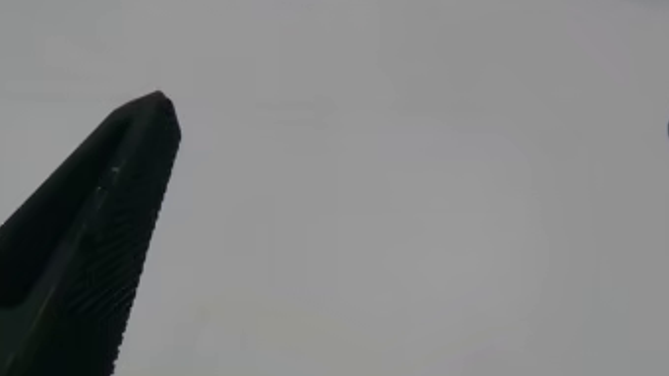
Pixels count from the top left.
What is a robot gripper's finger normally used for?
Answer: It is used to grasp and hold objects.
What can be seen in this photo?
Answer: A dark, ridged gripper finger in front of a plain grey surface.
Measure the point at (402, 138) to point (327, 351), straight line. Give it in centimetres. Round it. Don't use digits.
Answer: Twelve centimetres
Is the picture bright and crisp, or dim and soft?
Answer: Dim and soft
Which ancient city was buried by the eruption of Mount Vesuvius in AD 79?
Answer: Pompeii
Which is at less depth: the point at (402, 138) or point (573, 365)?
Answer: Point (573, 365)
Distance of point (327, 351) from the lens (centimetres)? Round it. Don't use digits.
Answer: Twenty-four centimetres
